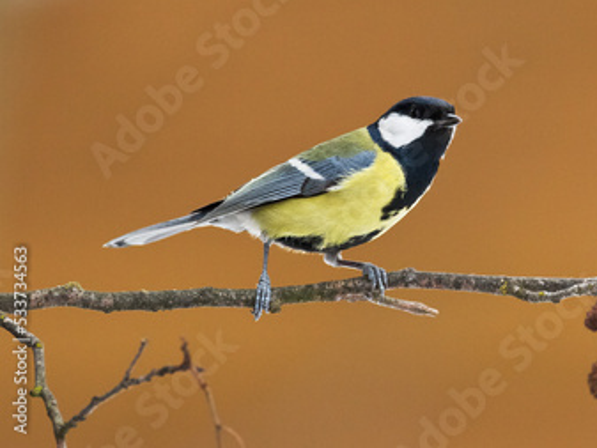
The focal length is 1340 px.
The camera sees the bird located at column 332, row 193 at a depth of 47.2 cm.
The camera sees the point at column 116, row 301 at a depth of 39.6 cm.
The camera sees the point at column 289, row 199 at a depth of 47.0 cm.
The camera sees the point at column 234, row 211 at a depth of 45.8 cm.
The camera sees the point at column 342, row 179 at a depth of 47.5 cm.
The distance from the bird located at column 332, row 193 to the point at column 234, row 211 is 3.5 cm.
